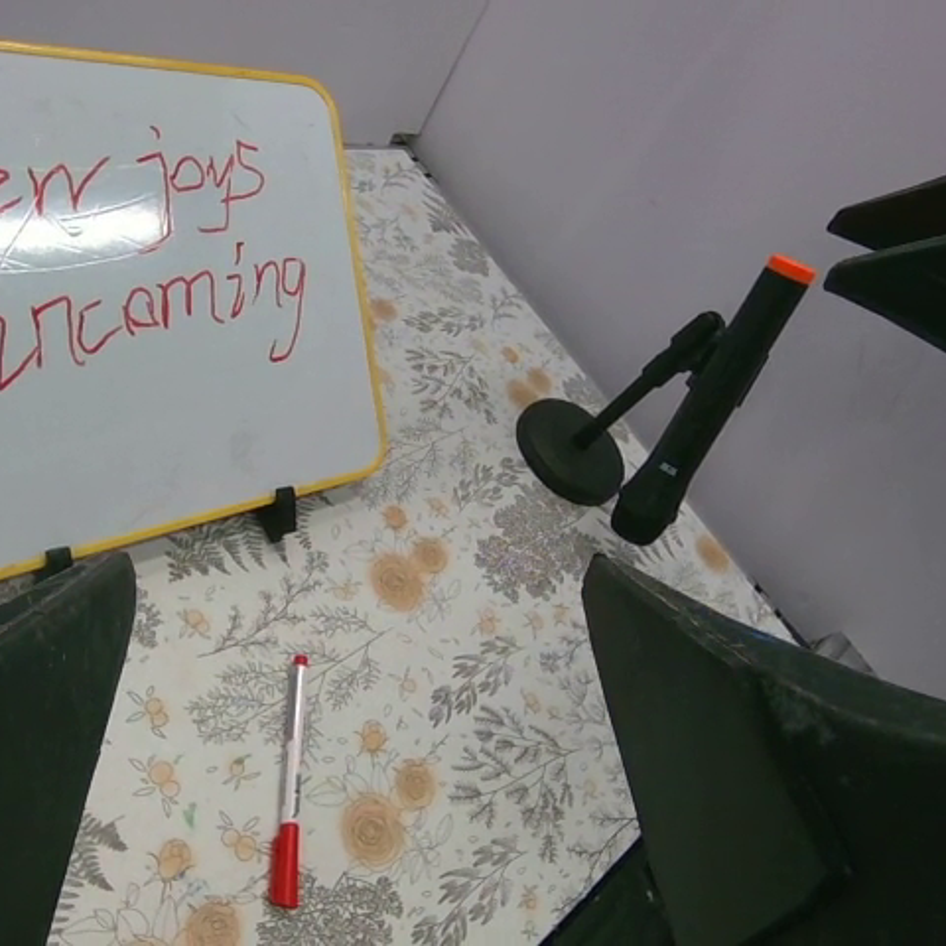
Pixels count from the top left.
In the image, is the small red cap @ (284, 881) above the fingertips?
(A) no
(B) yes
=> (A) no
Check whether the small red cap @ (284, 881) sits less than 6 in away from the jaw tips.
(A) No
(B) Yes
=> (A) No
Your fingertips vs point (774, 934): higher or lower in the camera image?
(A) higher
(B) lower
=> (A) higher
